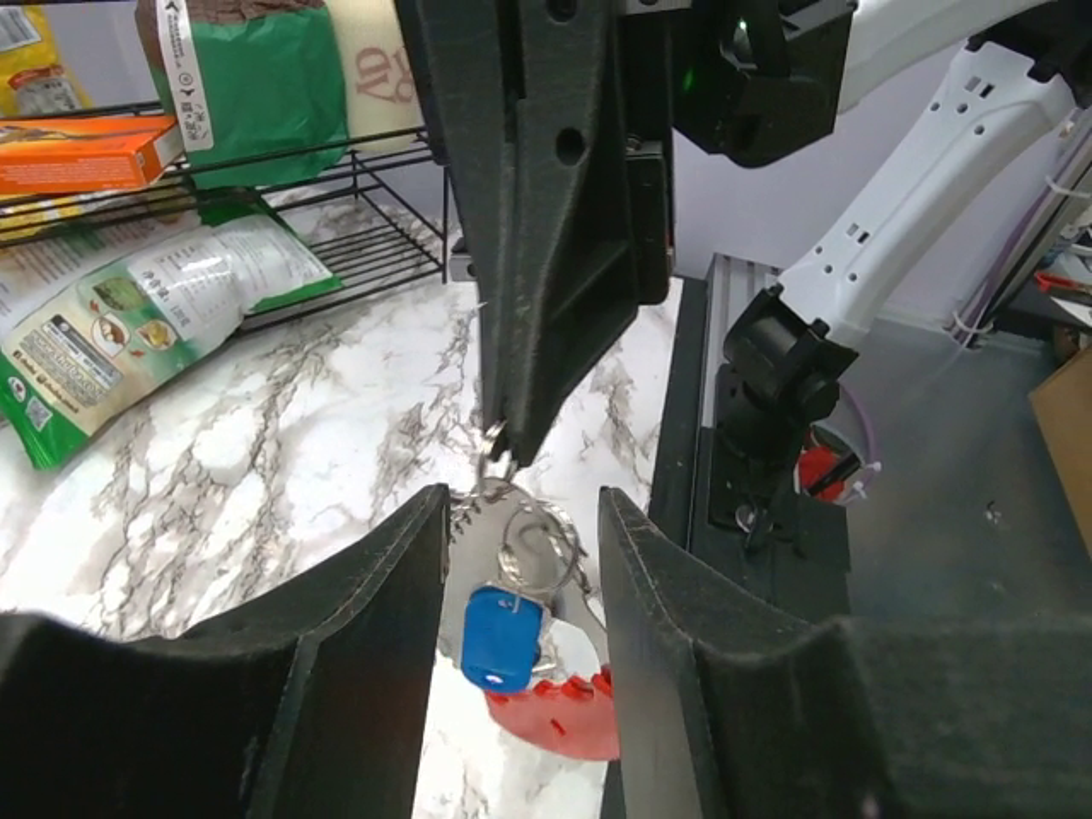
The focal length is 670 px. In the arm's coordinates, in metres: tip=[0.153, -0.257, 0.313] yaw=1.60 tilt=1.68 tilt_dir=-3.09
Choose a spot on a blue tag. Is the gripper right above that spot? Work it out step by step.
Blue tag: pixel (502, 623)
Going straight down, the gripper lands at: (504, 622)
Error right in the image ≈ -0.001 m
Error up in the image ≈ 0.001 m
Image right, in the arm's axes = (cos(yaw), sin(yaw)) = (cos(1.60), sin(1.60)) = (-0.029, 1.000)
Image up, in the arm's axes = (-sin(yaw), cos(yaw)) = (-1.000, -0.029)
Move = error right × image right + error up × image up = -0.001 × (-0.029, 1.000) + 0.001 × (-1.000, -0.029) = (-0.001, -0.001) m
Goal = tip + move = (0.153, -0.257) + (-0.001, -0.001) = (0.152, -0.258) m
Distance to move = √((-0.001)² + (-0.001)²) = 0.001 m
Lined up (within 0.02 m)? 0.001 < 0.02, so yes
